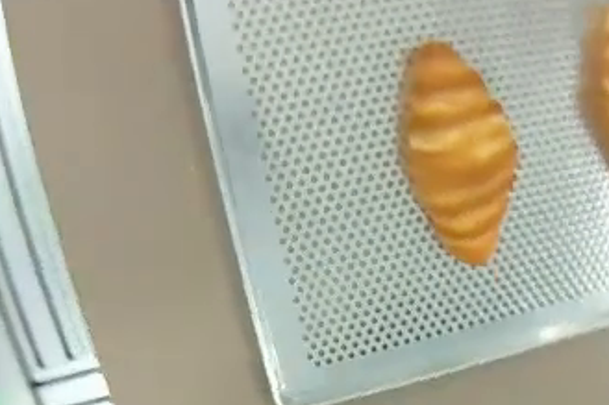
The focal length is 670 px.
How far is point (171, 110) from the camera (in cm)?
38.8
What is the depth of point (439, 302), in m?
0.47
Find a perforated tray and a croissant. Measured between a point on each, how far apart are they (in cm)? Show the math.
Perforated tray: pixel (302, 24), depth ≈ 39.2 cm
Croissant: pixel (458, 148), depth ≈ 39.3 cm
Offset in the image plane ≈ 12.4 cm
Depth offset = 39.3 - 39.2 = 0.1 cm
Straight-line distance = √(offset in the image plane² + depth offset²) = √(12.4² + 0.1²) = 12.4 cm
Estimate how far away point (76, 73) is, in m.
0.37
